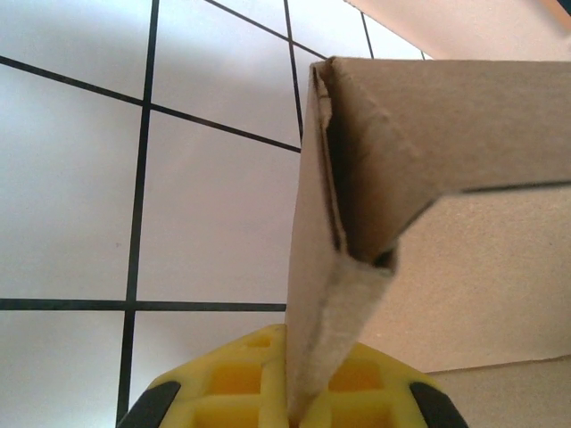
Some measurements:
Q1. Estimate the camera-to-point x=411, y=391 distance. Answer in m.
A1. Depth: 0.062 m.

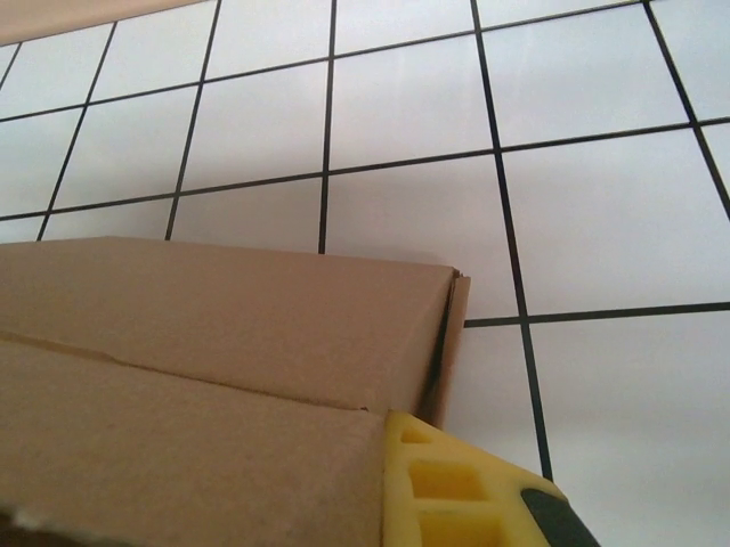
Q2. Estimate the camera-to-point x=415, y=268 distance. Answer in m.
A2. Depth: 0.216 m.

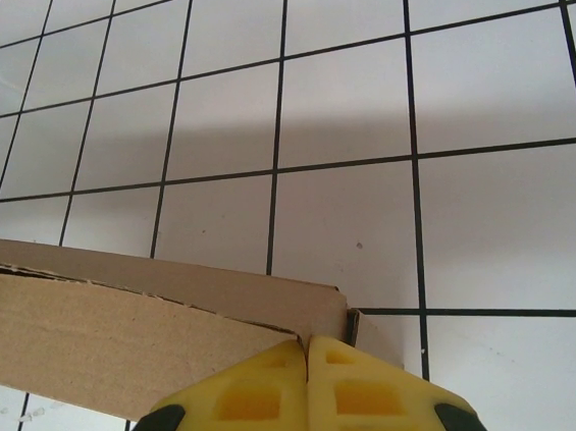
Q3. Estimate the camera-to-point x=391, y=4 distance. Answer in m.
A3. Depth: 0.308 m.

